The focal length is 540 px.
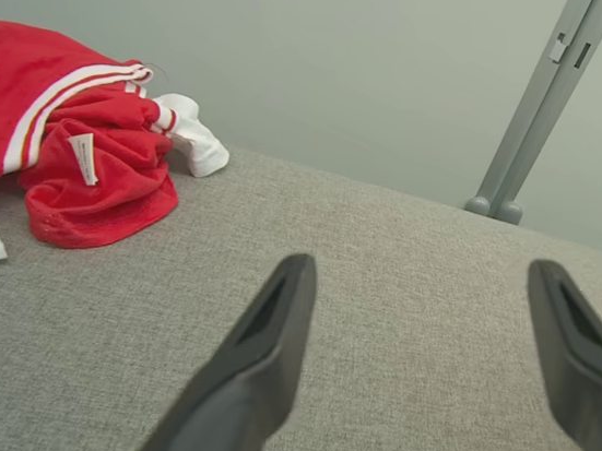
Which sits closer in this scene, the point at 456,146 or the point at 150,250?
the point at 150,250

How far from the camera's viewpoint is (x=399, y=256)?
372mm

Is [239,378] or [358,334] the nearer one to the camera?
[239,378]

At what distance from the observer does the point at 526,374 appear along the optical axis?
29.3cm

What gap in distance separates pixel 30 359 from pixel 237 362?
0.596 ft

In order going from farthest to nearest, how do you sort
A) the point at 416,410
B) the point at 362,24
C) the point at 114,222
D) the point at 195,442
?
the point at 362,24 > the point at 114,222 > the point at 416,410 > the point at 195,442

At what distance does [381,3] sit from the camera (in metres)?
0.760

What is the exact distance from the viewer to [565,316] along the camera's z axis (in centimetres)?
8.8

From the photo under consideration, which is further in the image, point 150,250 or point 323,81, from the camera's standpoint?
point 323,81

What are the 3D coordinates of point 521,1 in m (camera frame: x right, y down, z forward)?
(0.306, -0.315, 0.733)

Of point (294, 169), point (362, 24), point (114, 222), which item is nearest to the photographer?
point (114, 222)

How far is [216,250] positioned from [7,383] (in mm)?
130

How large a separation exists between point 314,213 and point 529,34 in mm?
547

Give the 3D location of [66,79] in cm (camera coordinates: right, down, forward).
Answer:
(-14.4, -9.0, 37.4)

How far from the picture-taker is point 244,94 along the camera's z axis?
85.0 centimetres

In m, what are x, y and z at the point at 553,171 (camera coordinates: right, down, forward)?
(0.423, -0.094, 0.852)

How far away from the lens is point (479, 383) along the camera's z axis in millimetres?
277

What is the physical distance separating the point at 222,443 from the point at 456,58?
0.795 meters

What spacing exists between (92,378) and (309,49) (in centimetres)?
66.0

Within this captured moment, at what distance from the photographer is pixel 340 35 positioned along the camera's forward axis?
0.790 metres

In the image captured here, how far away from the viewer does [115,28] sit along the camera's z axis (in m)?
0.825

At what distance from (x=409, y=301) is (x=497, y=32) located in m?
0.580

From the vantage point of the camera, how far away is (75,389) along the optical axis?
227 mm
